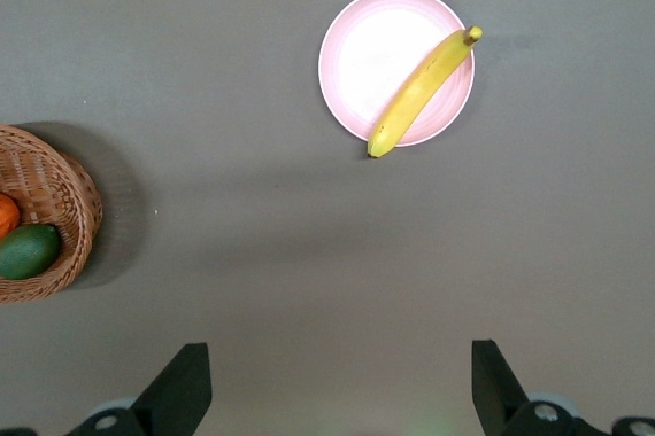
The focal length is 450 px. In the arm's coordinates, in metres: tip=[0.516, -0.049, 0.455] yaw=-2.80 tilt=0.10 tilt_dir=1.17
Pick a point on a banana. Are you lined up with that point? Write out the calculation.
Banana: at (453, 49)
Where the gripper would land: (381, 167)
Offset right in the picture: about 0.085 m
Offset up in the picture: about 0.148 m
Picture right, in the arm's axes = (cos(yaw), sin(yaw)) = (cos(-2.80), sin(-2.80)) = (-0.942, -0.335)
Picture up, in the arm's axes = (-sin(yaw), cos(yaw)) = (0.335, -0.942)
Move = offset right * picture right + offset up * picture up = 0.085 * (-0.942, -0.335) + 0.148 * (0.335, -0.942) = (-0.030, -0.168) m
New position = tip + move = (0.516, -0.049) + (-0.030, -0.168) = (0.486, -0.217) m
Length of the move = sqrt((-0.030)^2 + (-0.168)^2) = 0.171 m
Lined up (within 0.02 m)? 0.171 >= 0.02, so no
